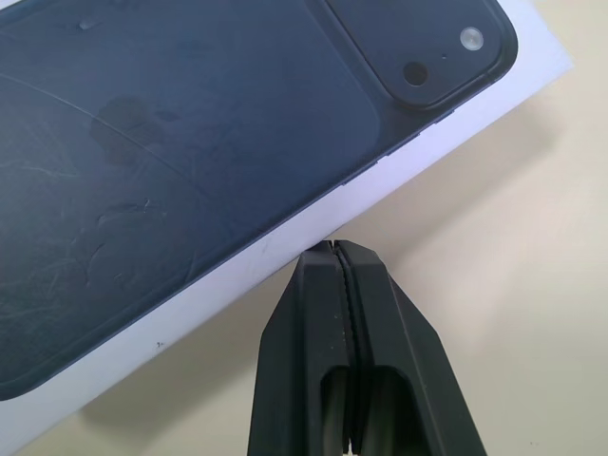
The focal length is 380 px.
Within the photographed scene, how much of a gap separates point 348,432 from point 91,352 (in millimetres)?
58

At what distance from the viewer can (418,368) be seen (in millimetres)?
59

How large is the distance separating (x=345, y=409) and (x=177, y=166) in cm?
6.5

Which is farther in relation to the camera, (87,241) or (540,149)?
(540,149)

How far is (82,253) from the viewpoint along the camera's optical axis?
0.281ft

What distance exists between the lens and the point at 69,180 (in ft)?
0.289

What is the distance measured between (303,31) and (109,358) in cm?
9.1

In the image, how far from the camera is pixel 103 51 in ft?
0.297

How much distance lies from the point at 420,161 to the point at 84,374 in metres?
0.093

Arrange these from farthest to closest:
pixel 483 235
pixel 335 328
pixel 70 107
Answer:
pixel 483 235 > pixel 70 107 > pixel 335 328

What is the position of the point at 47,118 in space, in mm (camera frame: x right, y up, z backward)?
(-61, 26, -89)

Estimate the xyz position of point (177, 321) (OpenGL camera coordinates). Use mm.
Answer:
(-28, -22, -86)

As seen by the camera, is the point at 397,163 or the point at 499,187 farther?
the point at 499,187

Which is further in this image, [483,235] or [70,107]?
[483,235]

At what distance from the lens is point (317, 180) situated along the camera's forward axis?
0.091m

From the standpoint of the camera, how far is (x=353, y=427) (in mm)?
64

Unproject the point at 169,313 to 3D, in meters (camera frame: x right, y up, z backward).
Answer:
(-0.030, -0.020, -0.085)

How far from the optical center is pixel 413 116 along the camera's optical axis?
0.094 meters

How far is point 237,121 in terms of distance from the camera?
0.092 m

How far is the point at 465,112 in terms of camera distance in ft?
0.313

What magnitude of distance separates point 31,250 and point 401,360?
0.274ft

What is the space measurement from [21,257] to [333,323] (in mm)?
74

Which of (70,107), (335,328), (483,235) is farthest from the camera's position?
(483,235)
